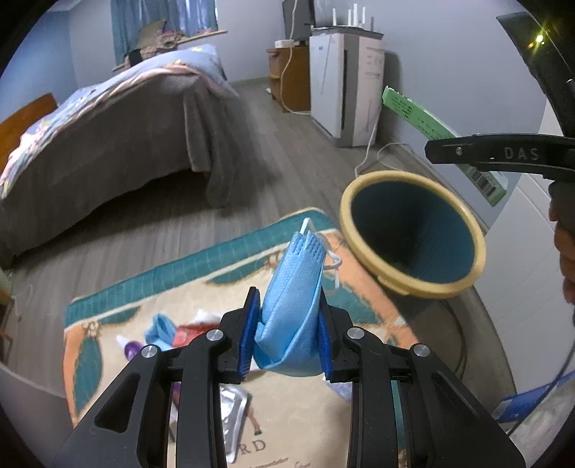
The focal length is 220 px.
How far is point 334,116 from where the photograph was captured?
0.92 m

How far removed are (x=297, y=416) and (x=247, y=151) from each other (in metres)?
1.06

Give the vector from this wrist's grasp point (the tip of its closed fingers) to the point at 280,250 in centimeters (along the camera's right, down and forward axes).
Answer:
(-1.0, -1.8, 17.1)

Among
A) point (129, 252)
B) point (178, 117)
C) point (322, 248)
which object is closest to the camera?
point (322, 248)

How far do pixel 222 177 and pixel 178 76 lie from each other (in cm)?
38.2

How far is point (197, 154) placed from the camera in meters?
0.60

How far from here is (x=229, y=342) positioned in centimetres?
7.2

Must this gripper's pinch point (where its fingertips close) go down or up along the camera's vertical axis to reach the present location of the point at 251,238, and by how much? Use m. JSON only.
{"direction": "up", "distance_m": 0.033}

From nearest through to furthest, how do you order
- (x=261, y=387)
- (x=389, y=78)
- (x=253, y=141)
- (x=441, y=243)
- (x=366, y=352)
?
(x=366, y=352)
(x=261, y=387)
(x=441, y=243)
(x=389, y=78)
(x=253, y=141)

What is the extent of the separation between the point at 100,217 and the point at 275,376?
106.6 cm

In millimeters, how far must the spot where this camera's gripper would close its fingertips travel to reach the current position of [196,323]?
134

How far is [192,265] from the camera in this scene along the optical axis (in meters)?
0.29

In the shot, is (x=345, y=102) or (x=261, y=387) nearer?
(x=261, y=387)

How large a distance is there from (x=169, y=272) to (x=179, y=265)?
0.02 meters

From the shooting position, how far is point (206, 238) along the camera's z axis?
0.66 meters

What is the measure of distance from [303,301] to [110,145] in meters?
0.81

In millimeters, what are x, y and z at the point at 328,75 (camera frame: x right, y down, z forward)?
(186, -749, 812)

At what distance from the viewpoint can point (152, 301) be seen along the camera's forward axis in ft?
0.85

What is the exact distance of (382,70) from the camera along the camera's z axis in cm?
71.9

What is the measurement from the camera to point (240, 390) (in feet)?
0.62

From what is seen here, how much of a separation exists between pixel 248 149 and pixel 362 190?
819 mm

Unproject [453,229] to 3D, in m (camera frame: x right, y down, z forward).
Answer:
(0.318, -0.016, 0.340)

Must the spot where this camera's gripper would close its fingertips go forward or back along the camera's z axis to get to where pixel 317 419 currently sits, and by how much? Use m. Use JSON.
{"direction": "forward", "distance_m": 0.038}

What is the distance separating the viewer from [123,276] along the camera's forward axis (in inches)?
22.20

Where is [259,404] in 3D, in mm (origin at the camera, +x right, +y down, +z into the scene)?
(-30, 175, 184)

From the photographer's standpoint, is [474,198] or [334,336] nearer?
[334,336]

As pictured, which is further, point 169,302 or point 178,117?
point 178,117
